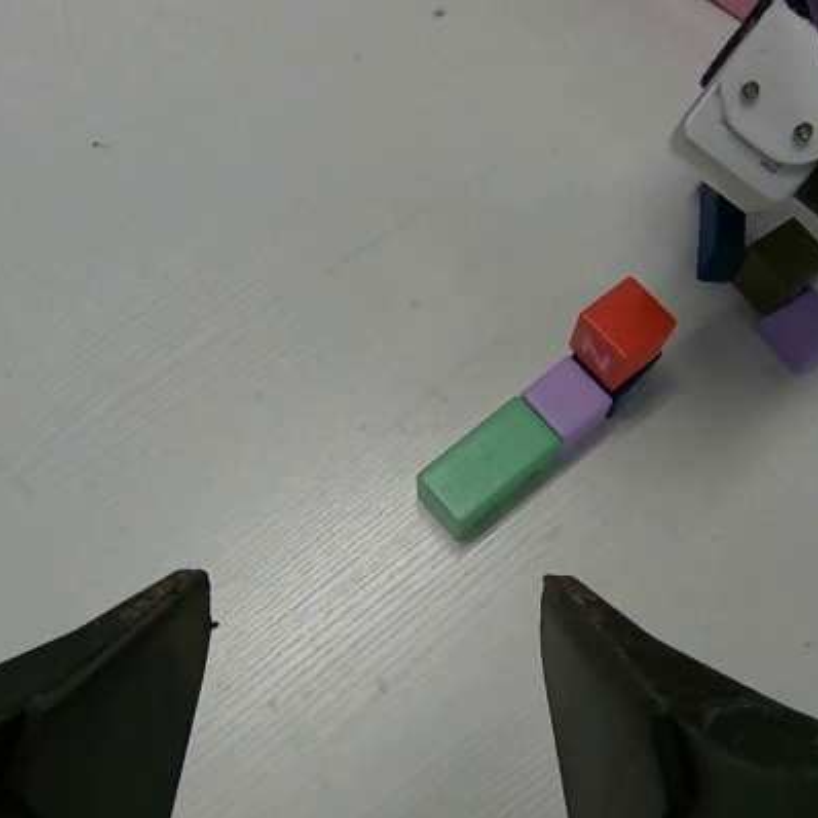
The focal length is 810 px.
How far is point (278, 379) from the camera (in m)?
0.40
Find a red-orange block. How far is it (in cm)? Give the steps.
Position in the image: (621, 327)
Edge pixels: (587, 366), (656, 298)
Size in the image = √((656 - 587)² + (366 - 298)²) = 97 px
True size ≈ 4.0 cm
Depth = focal length × true size / size in the image = 810 × 4.0 / 97 = 33.4 cm
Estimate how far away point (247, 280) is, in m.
0.41
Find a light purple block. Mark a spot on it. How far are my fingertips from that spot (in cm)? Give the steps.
Where the fingertips would meet: at (370, 591), depth ≈ 14.9 cm
Light purple block: at (570, 393), depth ≈ 35.8 cm
Ahead = object depth - fingertip depth = 35.8 - 14.9 = 20.9 cm
Right of the fingertips ≈ 8.1 cm
Down from the fingertips ≈ -6.4 cm
Straight-line distance = √(ahead² + right² + down²) = √(20.9² + 8.1² + (-6.4)²) = 23.3 cm
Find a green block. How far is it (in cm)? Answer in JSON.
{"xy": [488, 465], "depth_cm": 35.0}
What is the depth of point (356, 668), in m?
0.36
